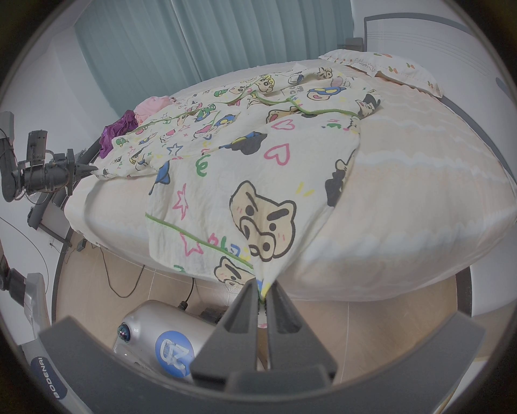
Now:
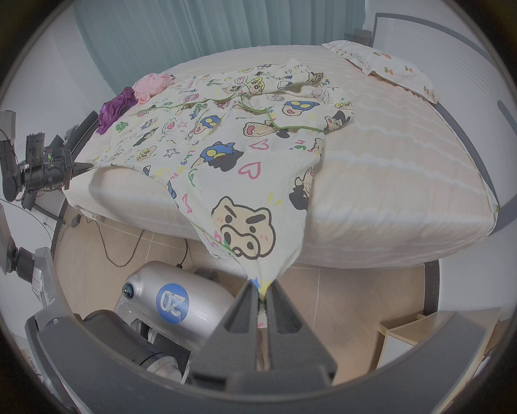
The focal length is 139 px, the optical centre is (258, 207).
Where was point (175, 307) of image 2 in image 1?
[178, 360]
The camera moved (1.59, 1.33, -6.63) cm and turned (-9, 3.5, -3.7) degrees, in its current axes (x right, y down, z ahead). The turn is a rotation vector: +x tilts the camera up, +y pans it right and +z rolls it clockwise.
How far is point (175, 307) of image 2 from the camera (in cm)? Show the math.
Same point in image 1: (178, 360)
Lens distortion: too large to triangulate
Depth by eye ≈ 24.7 cm
